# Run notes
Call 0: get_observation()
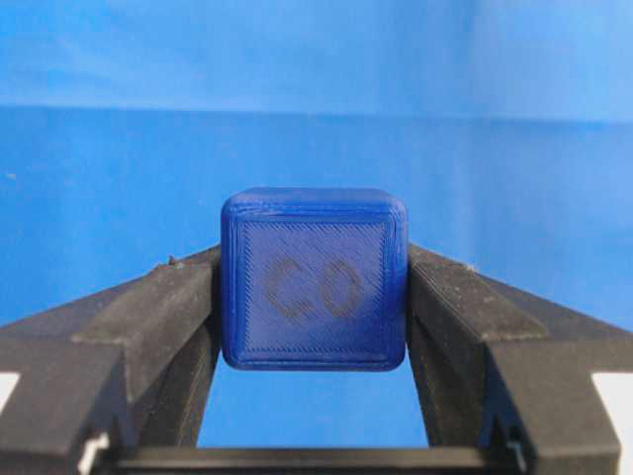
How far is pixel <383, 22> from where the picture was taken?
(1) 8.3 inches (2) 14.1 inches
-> (2)
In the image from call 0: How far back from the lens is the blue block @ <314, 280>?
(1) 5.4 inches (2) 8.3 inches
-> (1)
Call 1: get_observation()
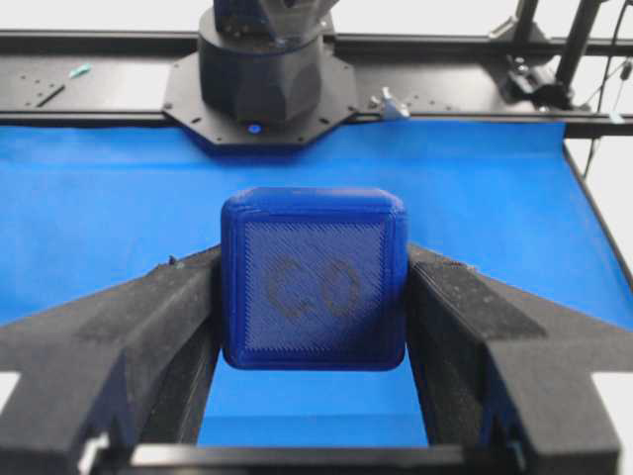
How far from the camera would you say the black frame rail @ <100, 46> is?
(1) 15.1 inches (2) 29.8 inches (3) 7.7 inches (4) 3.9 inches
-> (2)
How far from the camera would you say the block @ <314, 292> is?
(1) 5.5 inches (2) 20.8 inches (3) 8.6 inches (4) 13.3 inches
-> (1)
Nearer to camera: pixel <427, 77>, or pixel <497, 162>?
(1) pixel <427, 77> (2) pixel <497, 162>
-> (2)
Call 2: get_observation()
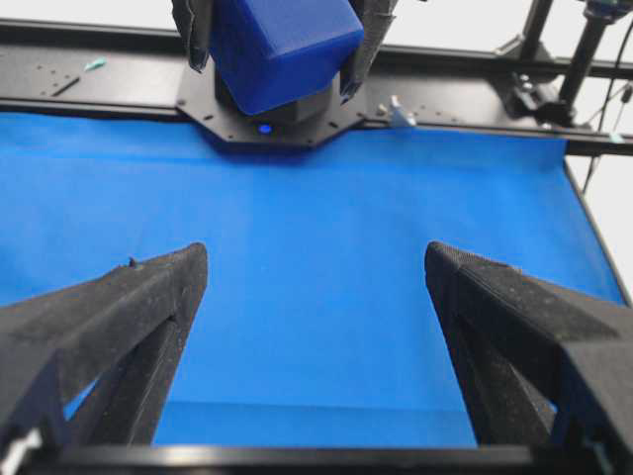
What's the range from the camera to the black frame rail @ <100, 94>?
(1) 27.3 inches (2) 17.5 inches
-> (1)
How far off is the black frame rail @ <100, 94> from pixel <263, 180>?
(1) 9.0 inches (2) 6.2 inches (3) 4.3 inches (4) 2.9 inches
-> (1)
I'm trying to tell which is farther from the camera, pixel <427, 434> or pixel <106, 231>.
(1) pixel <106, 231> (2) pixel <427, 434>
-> (1)
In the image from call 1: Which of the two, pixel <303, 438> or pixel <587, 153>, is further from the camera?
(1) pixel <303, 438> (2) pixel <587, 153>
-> (2)
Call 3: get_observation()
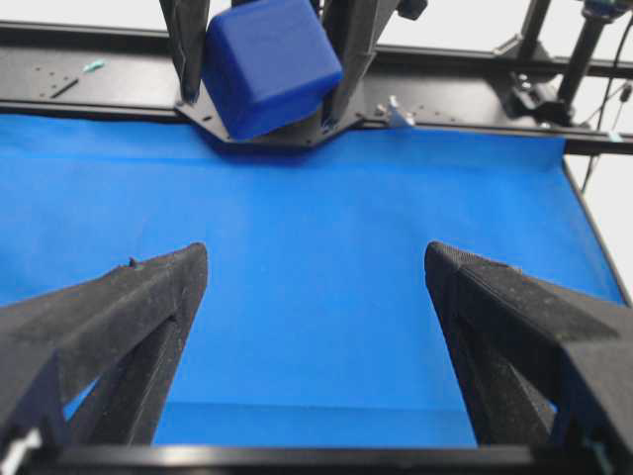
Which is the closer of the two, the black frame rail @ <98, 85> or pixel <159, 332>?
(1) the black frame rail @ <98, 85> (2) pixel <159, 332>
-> (2)
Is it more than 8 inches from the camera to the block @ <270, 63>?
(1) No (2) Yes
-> (2)
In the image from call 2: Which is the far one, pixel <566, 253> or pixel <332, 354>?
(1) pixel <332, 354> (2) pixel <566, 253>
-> (2)
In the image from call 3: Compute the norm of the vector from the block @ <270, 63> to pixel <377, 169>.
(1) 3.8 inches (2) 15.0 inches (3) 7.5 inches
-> (2)
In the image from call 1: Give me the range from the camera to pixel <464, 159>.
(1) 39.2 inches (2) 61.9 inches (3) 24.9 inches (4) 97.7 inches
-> (3)
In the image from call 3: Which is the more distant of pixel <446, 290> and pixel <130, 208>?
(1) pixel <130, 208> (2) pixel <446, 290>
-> (1)
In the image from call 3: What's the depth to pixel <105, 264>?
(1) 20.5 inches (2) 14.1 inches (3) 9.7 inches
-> (1)
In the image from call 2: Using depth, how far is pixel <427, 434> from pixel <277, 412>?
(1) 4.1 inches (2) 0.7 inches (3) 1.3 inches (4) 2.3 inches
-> (1)
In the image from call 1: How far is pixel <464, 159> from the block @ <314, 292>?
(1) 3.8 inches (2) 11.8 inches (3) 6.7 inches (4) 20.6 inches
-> (4)
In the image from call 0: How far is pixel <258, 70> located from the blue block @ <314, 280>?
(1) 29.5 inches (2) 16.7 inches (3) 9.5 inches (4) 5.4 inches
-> (3)
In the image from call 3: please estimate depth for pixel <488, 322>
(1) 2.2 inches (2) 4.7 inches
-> (2)
